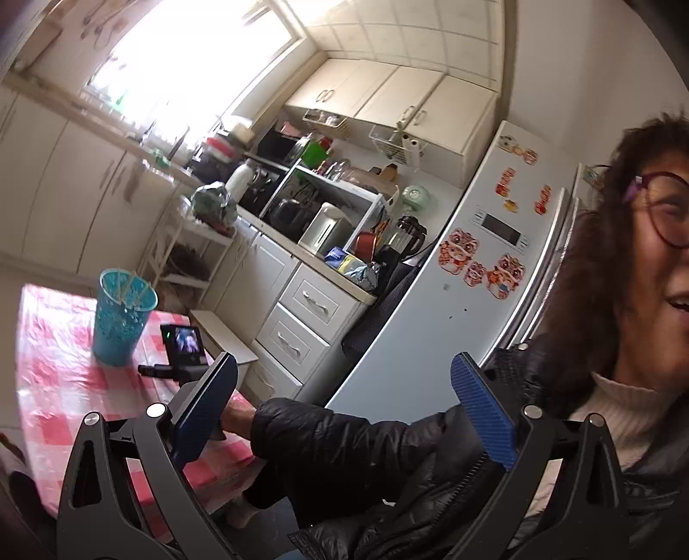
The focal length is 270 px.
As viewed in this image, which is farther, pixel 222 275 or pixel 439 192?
pixel 439 192

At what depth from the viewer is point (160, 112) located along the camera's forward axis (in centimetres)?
113.4

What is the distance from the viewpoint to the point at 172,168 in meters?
1.02

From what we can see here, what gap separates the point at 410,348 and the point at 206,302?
3.690 ft

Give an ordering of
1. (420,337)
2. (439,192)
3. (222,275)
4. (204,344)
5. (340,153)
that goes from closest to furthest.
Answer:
(420,337) < (204,344) < (222,275) < (439,192) < (340,153)

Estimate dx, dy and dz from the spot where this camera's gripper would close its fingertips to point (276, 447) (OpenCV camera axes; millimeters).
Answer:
(-103, 229, 217)

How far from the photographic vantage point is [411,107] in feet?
4.35

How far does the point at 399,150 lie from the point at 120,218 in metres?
1.53

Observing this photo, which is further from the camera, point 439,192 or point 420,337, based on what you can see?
point 439,192

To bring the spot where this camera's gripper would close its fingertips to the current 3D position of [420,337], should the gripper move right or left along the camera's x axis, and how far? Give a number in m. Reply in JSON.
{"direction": "right", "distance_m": 0.254}

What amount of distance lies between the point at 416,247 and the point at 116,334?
1409mm

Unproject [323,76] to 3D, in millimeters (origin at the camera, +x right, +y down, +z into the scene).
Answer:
(-151, -1650, 1686)

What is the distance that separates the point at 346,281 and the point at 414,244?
57.3cm

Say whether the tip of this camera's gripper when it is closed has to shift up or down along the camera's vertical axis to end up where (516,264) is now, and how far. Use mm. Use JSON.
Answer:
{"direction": "up", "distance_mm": 86}

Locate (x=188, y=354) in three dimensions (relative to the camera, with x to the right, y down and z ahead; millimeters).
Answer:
(-265, 128, 389)

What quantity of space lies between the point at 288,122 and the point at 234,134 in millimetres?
531

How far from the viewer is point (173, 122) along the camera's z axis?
129.3cm

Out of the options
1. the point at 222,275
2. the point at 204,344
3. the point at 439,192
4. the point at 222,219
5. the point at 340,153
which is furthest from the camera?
the point at 340,153

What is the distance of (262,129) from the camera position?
1734mm

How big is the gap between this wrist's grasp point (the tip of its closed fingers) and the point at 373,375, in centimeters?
78.1

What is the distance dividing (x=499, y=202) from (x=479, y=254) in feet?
0.72

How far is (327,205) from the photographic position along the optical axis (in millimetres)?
1434

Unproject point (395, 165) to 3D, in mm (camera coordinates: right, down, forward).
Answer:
(357, -764, 1629)

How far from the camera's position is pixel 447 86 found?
50.64 inches

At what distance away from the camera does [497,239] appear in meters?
0.79

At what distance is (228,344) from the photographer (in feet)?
3.50
